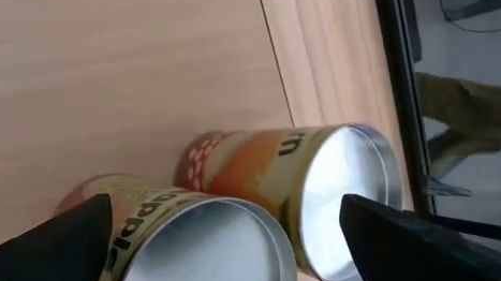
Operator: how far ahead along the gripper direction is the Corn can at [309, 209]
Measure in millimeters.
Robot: 18 millimeters
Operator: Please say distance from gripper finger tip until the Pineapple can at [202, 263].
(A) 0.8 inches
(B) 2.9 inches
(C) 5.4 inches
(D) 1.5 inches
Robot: A
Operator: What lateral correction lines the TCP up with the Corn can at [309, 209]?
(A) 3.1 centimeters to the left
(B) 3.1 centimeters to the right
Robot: B
